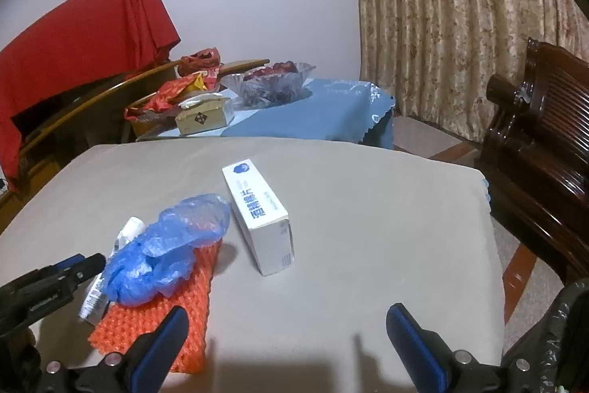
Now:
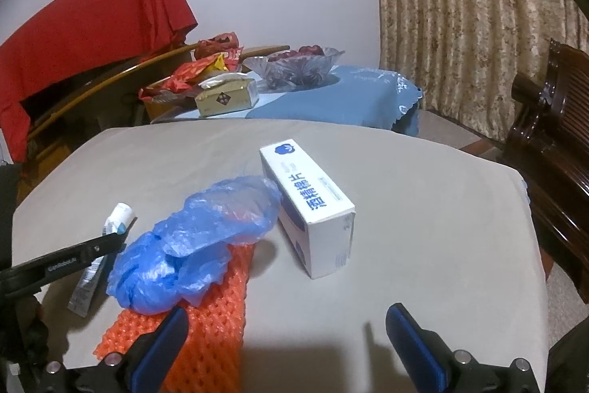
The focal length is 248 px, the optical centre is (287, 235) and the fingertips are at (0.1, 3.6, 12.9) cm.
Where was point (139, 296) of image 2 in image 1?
[125, 291]
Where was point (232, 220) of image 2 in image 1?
[195, 229]
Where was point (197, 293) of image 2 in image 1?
[167, 286]
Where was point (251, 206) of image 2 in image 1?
[210, 218]
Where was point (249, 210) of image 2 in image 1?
[209, 221]
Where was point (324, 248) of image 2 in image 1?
[269, 250]
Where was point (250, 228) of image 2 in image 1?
[208, 234]
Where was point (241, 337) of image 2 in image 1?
[204, 323]
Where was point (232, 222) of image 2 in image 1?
[195, 230]
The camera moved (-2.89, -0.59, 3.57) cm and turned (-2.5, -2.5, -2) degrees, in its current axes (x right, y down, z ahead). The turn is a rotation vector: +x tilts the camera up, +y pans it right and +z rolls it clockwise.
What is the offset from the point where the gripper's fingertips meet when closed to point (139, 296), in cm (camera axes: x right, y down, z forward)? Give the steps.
Same point in image 1: (125, 291)
Lens distortion: large, but it has little effect on this depth
Without the rotation = (125, 291) rotated by (2.5, 2.5, 2) degrees = (140, 273)
Disparity in y = 273 - 296 = -23 px
Pixels from centre = 273 - 235 = 38 px
Depth = (focal length * move down - pixels from centre * move ahead) / disparity = (248 * (-0.59) - 38 * 3.57) / (-23) = (-146.32 - 135.66) / (-23) = -281.98 / (-23) = 12.3 cm
Right of the camera ≈ -8.7 cm
Down from the camera ≈ 3.6 cm
From the fingertips = (right, down, depth) - fingertips = (-8.7, 3.6, 12.3) - (0.1, 3.6, 12.9) = (-8.8, 0.0, -0.6) cm
Between the fingers? no
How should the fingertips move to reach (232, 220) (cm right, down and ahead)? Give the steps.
Same point in image 1: (195, 229)
Lens distortion: too large to triangulate
Estimated depth ≈ 13.8 cm
Right of the camera ≈ -3.2 cm
Down from the camera ≈ -0.9 cm
From the fingertips = (right, down, depth) - fingertips = (-3.2, -0.9, 13.8) - (0.1, 3.6, 12.9) = (-3.3, -4.5, 0.9) cm
Between the fingers? no
